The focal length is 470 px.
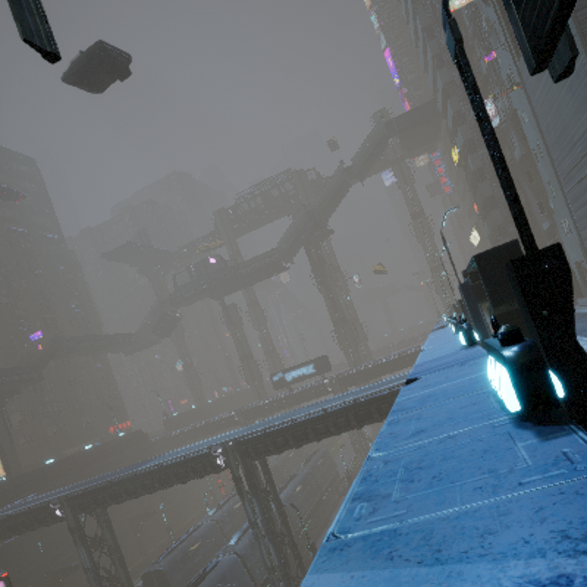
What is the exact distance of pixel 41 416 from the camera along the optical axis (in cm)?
6031

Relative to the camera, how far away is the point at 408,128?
60303 millimetres

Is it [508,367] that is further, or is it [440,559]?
[508,367]

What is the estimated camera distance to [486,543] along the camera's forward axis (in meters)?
1.36

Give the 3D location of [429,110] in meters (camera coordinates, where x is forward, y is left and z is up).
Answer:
(58.69, -16.46, 21.26)

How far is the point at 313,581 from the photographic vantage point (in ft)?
5.02

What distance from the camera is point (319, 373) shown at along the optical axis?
180 feet

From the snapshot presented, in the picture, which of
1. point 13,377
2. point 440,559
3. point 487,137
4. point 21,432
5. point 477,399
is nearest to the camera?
point 440,559

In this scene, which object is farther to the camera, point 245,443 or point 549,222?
point 549,222

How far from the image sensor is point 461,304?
2035 centimetres

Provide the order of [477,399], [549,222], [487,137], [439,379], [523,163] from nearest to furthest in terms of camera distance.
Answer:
[477,399] < [439,379] < [487,137] < [549,222] < [523,163]

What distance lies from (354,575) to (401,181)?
78.5 meters

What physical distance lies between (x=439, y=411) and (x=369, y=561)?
7.45 ft

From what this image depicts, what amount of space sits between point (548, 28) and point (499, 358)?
3.11 m

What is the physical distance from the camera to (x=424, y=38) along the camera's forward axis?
52.0 m

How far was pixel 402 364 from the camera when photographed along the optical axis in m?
54.6

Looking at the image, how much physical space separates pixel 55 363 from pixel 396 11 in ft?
246

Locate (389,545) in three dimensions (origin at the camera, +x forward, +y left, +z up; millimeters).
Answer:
(1597, -355, -927)

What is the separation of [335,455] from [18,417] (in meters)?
45.5

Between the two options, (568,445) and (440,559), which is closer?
(440,559)

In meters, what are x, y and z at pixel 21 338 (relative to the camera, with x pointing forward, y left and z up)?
(63.46, 35.58, -6.43)

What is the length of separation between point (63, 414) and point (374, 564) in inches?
2908

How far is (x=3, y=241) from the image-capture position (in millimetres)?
69687
